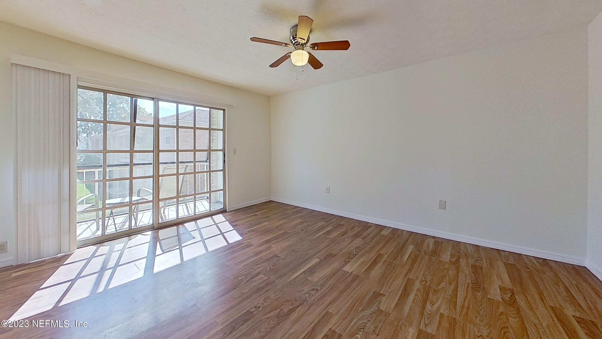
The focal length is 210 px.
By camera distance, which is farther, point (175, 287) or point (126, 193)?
point (126, 193)

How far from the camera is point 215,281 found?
1.96m

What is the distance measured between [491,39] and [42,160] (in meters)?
5.28

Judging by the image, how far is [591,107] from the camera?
2.07 m

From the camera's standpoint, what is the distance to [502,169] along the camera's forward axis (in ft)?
8.30

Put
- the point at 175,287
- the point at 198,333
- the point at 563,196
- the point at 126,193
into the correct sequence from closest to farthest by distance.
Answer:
1. the point at 198,333
2. the point at 175,287
3. the point at 563,196
4. the point at 126,193

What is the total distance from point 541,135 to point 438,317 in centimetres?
240

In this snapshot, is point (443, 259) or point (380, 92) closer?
point (443, 259)

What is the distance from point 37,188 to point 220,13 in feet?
9.12

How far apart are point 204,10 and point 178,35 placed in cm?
61

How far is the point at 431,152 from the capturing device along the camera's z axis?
299 cm

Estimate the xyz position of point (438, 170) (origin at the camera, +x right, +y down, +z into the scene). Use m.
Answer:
(1.97, 0.01, 2.94)

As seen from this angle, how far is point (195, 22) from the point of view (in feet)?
6.77

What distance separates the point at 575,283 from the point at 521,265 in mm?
357

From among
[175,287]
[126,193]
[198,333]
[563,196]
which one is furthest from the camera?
[126,193]

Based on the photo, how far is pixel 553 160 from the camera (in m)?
2.29

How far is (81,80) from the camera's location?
2.52 m

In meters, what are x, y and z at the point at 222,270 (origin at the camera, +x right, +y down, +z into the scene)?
(-0.82, 1.05, 2.13)

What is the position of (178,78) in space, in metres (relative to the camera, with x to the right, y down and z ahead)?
(-2.00, -1.49, 3.37)

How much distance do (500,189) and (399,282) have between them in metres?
1.85

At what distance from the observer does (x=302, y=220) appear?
3.68m

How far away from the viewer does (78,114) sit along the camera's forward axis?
260 cm

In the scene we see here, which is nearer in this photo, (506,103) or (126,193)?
(506,103)
